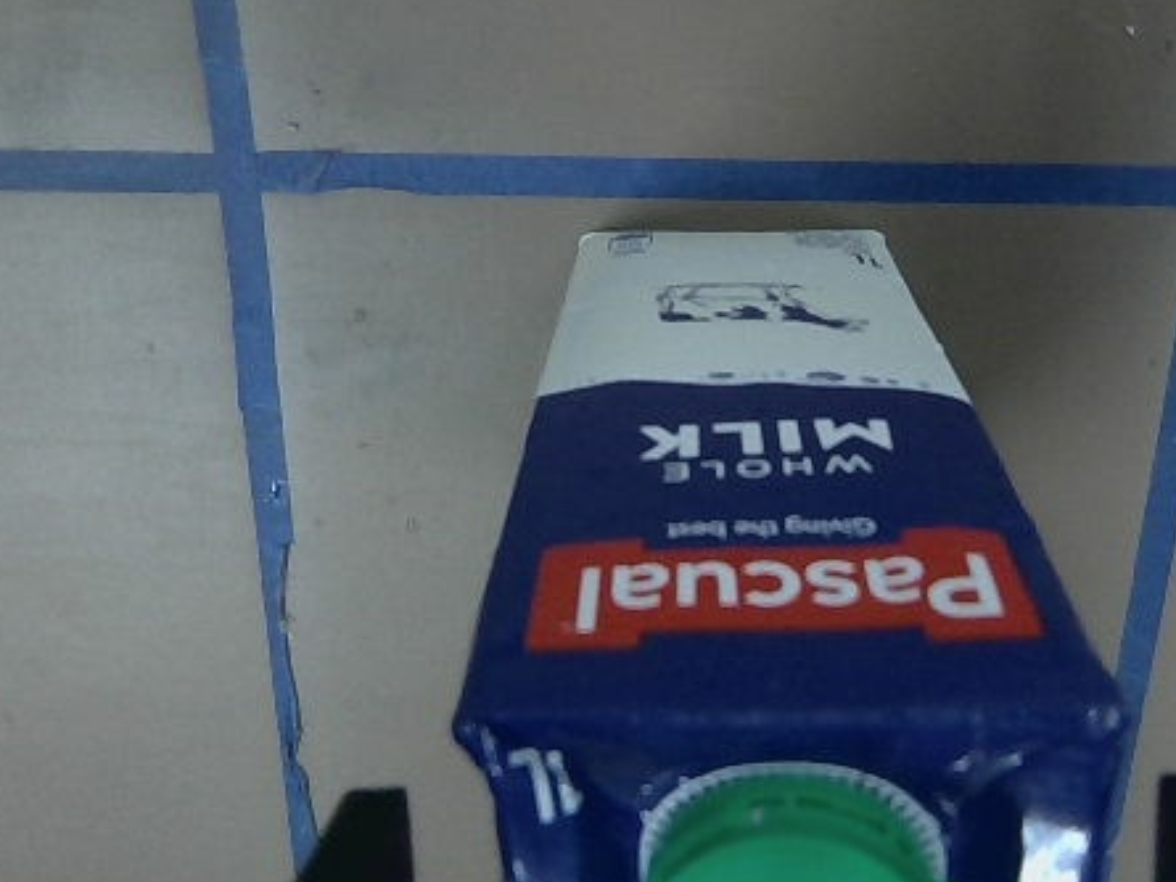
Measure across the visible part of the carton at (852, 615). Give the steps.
Actual span ≈ 6.8 cm
Endpoints: (482, 615), (1071, 615)
Span in pixels = 1071 − 482 = 589 px
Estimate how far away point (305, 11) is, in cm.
28.1
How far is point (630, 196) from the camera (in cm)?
29.7
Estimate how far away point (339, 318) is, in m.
0.308
